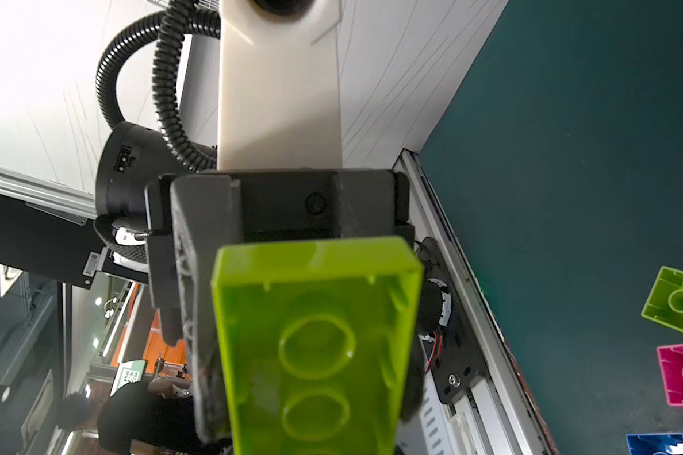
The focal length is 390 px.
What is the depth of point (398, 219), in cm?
13.5
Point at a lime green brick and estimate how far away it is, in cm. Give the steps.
Position in the image: (315, 404)
Opposite edges: (227, 393), (406, 370)
Apparent size = sqrt((406 - 227)^2 + (393 - 370)^2) = 180 px
Actual size: about 3.3 cm
Depth = focal length * actual size / apparent size = 390 * 3.3 / 180 = 7.2 cm
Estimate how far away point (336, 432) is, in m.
0.076
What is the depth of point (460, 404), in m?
0.393
